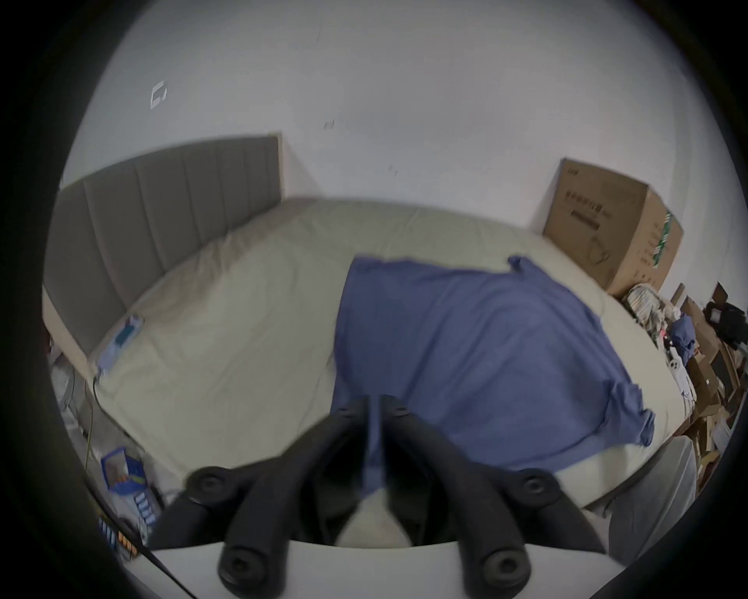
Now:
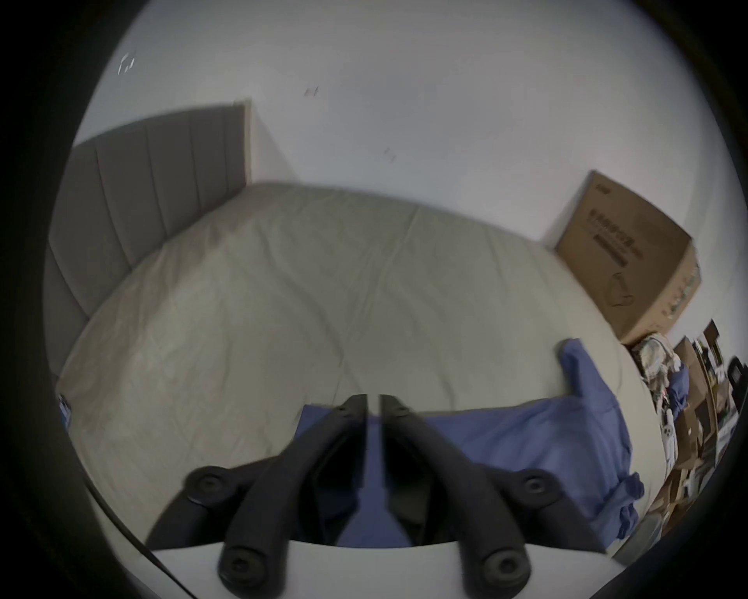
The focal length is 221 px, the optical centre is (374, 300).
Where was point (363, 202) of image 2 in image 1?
[375, 206]
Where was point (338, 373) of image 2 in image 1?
[366, 276]
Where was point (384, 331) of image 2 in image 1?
[394, 261]
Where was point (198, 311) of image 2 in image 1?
[271, 257]
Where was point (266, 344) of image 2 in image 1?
[322, 266]
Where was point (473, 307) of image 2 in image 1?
[456, 255]
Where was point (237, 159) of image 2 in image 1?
[275, 178]
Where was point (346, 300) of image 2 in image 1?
[369, 249]
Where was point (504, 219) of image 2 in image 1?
[491, 211]
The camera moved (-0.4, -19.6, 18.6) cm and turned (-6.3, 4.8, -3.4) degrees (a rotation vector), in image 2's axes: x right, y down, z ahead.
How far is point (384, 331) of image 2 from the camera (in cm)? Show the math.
Match in image 1: (394, 261)
Lens distortion: small
Without the rotation = (394, 261) rotated by (6.3, -4.8, 3.4) degrees = (379, 236)
Disparity in y = 236 − 331 = -95 px
Pixels from centre = 236 − 300 = -64 px
Depth = (focal length × move down − pixels from centre × move ahead) / disparity = (221 × (-19.6) − (-64) × 18.6) / (-95) = (-4331.6 − (-1190.4)) / (-95) = -3141.2 / (-95) = 33.1 cm
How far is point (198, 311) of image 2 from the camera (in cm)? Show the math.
Match in image 1: (271, 257)
Lens distortion: too large to triangulate
Estimated depth ≈ 28.5 cm
